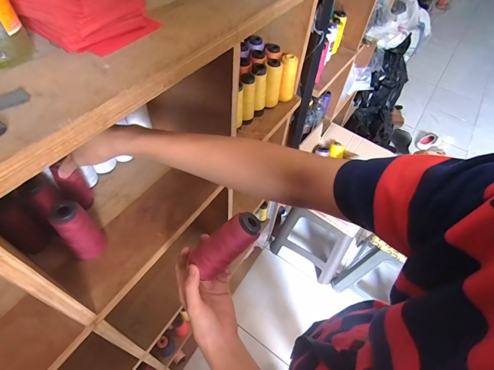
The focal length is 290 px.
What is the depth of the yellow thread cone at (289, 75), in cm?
70.0
